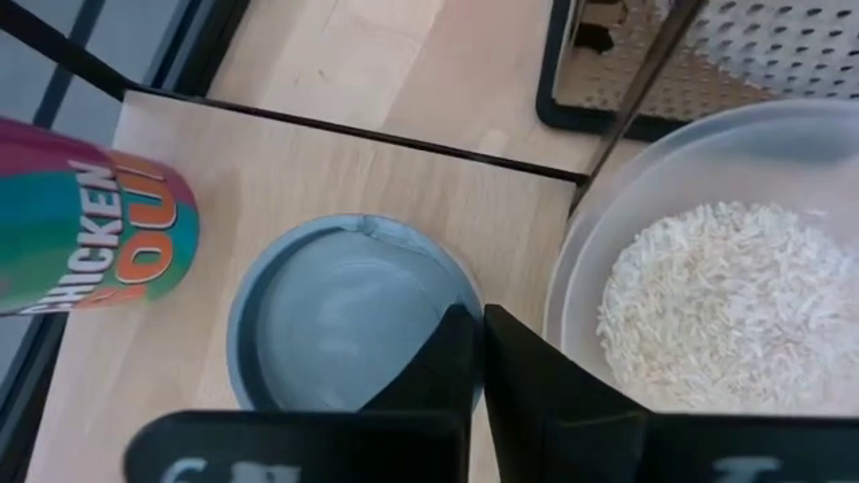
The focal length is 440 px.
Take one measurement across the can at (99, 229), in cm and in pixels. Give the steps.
Physical size ≈ 5.4 cm
Endpoints: (99, 149), (99, 305)
Size in pixels = 305 - 149 = 156 px
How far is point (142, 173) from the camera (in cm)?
16.1
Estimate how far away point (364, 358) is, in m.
0.118
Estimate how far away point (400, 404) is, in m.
0.060
